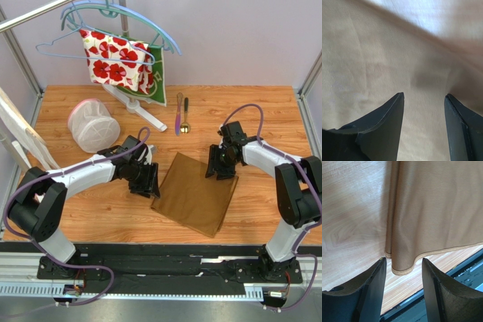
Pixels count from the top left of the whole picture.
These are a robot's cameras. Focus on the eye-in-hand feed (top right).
Q: Which of the cloth at pixel (360, 67) and the spot at pixel (417, 31) is the camera farther from?
A: cloth at pixel (360, 67)
Q: What distance separates the spot at pixel (395, 58) from the camera in meters?
A: 0.153
Q: The spot at pixel (413, 51) is further than the spot at pixel (457, 38) by how much in meters?
A: 0.023
